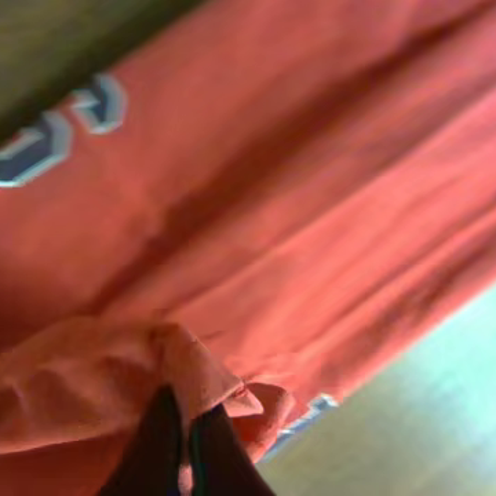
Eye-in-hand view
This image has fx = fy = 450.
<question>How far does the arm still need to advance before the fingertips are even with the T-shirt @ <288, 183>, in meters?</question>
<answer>around 0.093 meters</answer>
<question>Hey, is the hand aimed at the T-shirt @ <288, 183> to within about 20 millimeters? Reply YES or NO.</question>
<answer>NO</answer>
